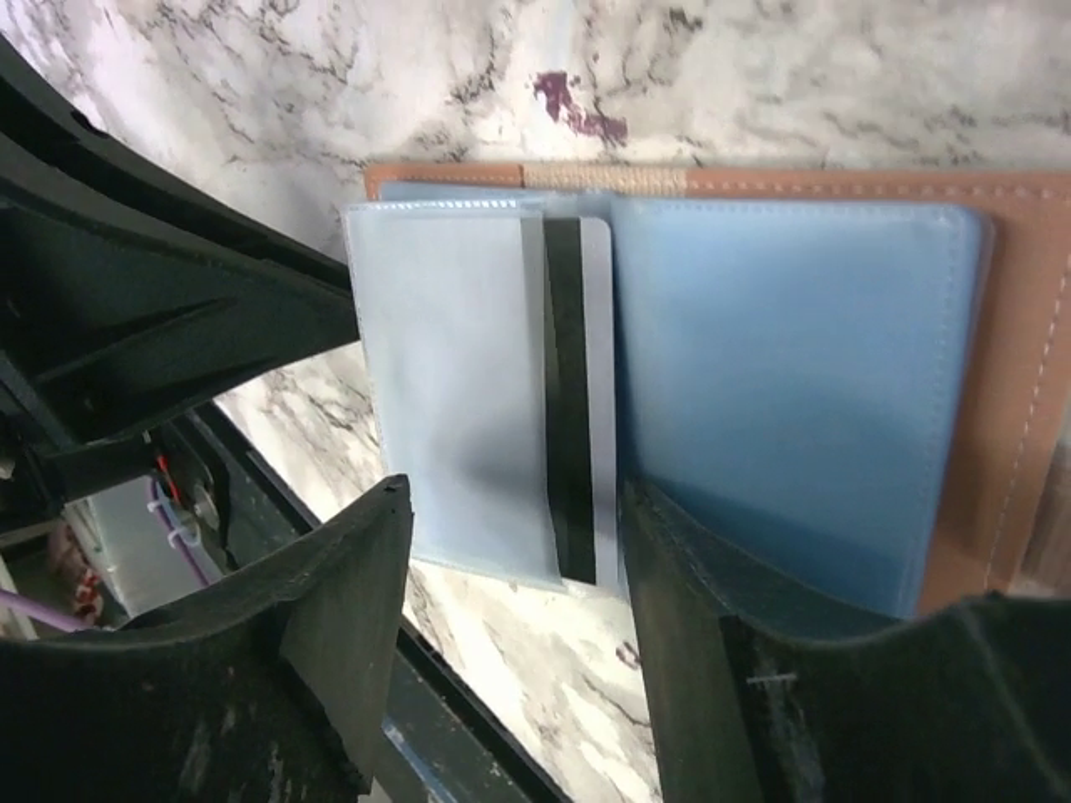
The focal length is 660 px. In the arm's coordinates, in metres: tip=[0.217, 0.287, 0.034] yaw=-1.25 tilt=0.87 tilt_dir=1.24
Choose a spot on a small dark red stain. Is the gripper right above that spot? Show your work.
Small dark red stain: pixel (553, 84)
Going straight down, the gripper lands at: (533, 482)
Error right in the picture ≈ -0.005 m (measured parallel to the ground, though from here the point appears right of the landing spot)
Error up in the picture ≈ 0.085 m
Picture right, in the arm's axes = (cos(yaw), sin(yaw)) = (cos(-1.25), sin(-1.25)) = (0.315, -0.949)
Picture up, in the arm's axes = (-sin(yaw), cos(yaw)) = (0.949, 0.315)
Move = error right * picture right + error up * picture up = -0.005 * (0.315, -0.949) + 0.085 * (0.949, 0.315) = (0.079, 0.032) m
Goal = tip + move = (0.217, 0.287) + (0.079, 0.032) = (0.296, 0.319) m
Distance to move = sqrt(0.079^2 + 0.032^2) = 0.085 m
Lined up (within 0.02 m)? 0.085 >= 0.02, so no
